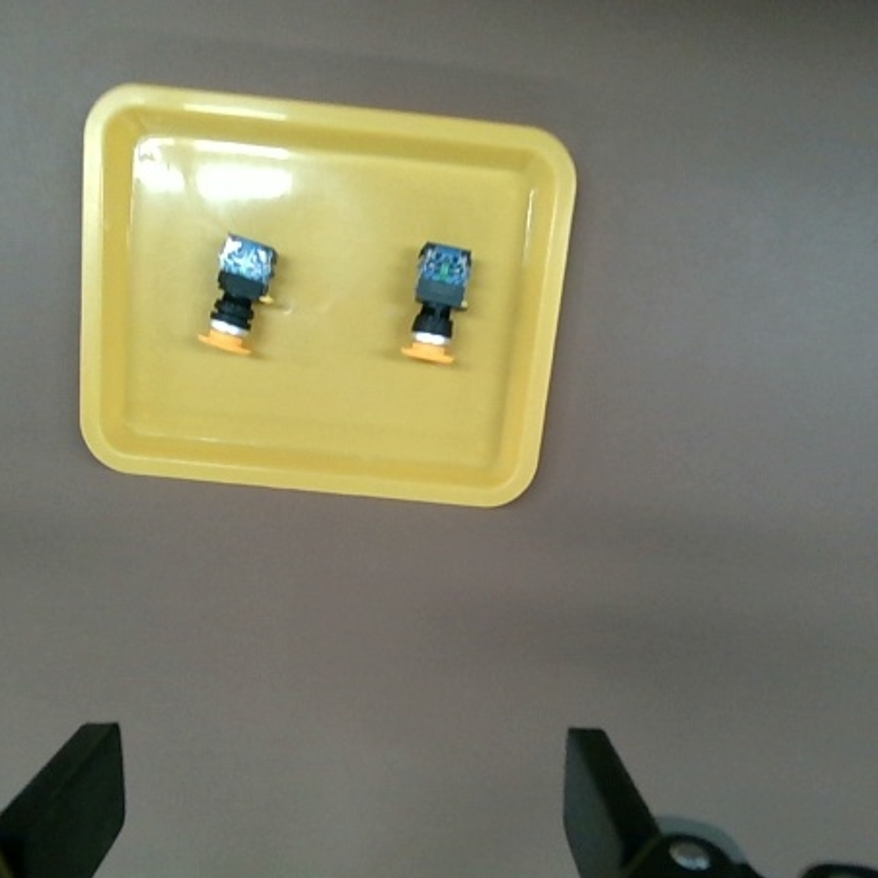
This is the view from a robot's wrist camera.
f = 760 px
Tell me the width of the yellow tray in the real world. (in cm) Roughly is fine. Digits only.
33
